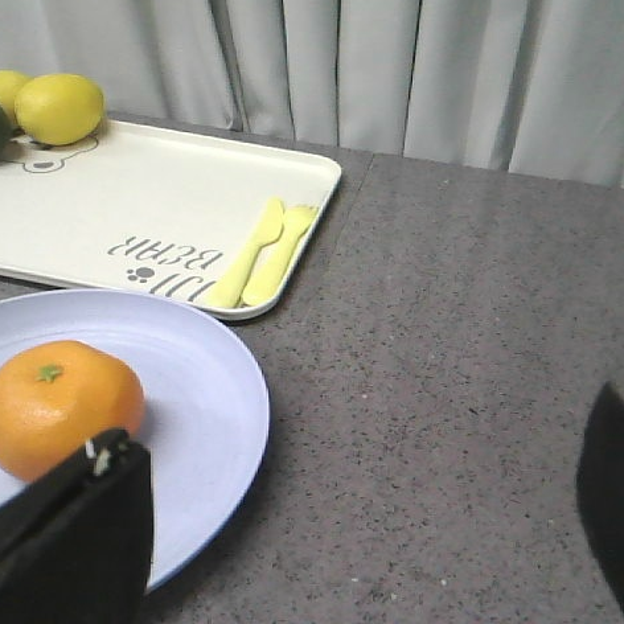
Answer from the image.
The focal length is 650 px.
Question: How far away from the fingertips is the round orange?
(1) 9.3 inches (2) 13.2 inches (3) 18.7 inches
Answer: (1)

